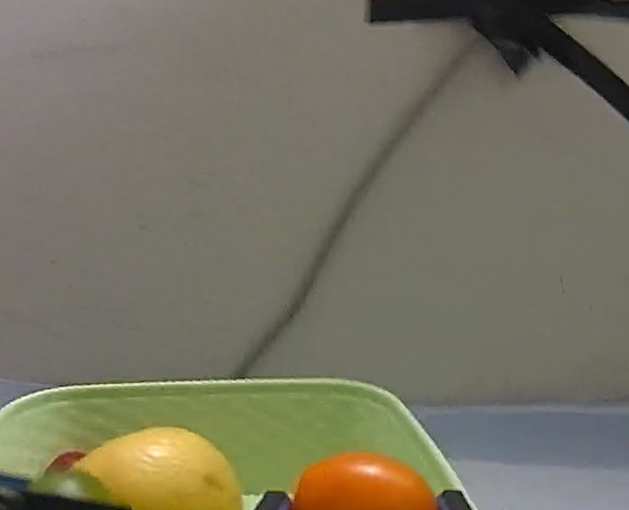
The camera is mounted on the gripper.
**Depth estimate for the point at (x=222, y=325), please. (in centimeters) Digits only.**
43.5

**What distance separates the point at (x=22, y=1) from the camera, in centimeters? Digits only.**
41.6

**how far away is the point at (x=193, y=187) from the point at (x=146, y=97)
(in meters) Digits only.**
0.068

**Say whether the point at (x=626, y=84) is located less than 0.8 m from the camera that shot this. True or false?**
True.

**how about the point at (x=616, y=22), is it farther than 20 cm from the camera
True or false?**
True.

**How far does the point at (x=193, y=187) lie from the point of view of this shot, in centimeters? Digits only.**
42.2

